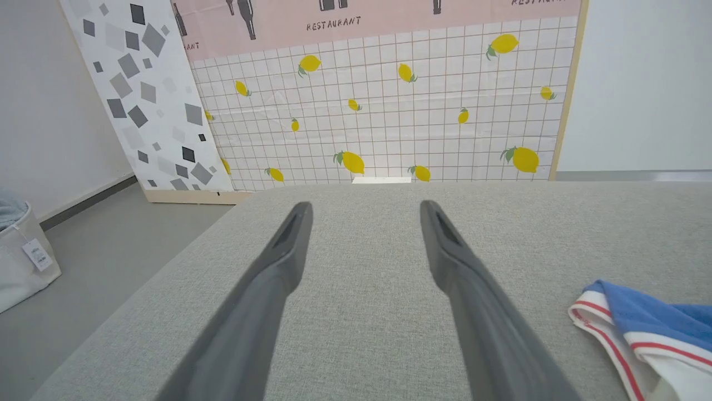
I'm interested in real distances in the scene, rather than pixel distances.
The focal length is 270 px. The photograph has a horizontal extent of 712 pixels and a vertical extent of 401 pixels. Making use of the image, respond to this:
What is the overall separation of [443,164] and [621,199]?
0.621 metres

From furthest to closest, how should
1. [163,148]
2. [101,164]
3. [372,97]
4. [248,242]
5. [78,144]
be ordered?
[101,164]
[78,144]
[163,148]
[372,97]
[248,242]

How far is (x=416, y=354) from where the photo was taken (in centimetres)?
21.5

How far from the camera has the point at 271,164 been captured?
3.740 ft

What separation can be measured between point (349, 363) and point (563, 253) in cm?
24.6

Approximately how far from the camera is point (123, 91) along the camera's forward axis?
1112 millimetres

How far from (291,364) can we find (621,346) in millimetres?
257

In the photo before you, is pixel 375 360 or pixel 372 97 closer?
pixel 375 360

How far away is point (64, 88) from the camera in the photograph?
1.286 m

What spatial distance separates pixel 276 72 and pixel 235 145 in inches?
14.49

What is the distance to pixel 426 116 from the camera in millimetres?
905

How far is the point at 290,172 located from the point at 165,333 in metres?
0.905

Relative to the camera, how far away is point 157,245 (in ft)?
3.588

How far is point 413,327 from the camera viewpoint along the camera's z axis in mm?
234

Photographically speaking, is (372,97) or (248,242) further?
(372,97)

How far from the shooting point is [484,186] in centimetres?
44.9

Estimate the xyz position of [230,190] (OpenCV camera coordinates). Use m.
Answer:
(-0.576, -0.003, 1.269)

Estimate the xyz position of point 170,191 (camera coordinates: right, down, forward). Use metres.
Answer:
(-0.934, 0.002, 1.369)

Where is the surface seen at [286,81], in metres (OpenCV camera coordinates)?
(-0.234, -0.387, 0.947)

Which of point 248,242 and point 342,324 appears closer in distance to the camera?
point 342,324

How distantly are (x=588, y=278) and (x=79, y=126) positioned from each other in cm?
205.9

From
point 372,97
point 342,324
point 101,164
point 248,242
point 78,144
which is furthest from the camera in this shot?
point 101,164

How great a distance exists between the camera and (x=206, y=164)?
122.0cm
